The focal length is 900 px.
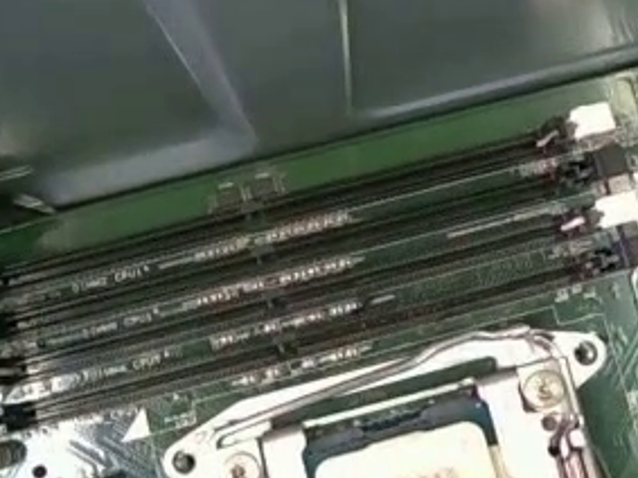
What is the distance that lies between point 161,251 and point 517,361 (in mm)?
85

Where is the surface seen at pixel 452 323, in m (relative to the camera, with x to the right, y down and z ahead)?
(0.031, 0.019, 0.204)

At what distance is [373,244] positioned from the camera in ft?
0.678

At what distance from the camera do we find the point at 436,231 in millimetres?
206

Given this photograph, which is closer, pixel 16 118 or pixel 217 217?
pixel 16 118

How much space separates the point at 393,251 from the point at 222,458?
6.0cm

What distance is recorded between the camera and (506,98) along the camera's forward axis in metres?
0.208

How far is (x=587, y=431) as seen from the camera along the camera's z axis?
0.649 ft

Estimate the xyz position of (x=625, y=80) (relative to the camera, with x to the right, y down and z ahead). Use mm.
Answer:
(74, -38, 210)

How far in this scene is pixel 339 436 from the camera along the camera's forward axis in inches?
7.84

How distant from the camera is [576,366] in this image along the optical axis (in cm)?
20.1

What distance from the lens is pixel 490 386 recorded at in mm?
197

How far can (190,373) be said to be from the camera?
206 millimetres

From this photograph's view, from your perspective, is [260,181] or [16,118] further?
[260,181]

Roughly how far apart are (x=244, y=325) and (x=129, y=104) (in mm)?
62

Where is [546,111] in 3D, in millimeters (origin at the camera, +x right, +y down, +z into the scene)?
(54, -30, 207)

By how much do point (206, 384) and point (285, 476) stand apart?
0.028 m

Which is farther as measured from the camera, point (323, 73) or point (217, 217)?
point (217, 217)

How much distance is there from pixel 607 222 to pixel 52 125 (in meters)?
0.115

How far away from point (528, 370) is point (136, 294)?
0.090 meters

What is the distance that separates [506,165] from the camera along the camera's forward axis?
0.206m
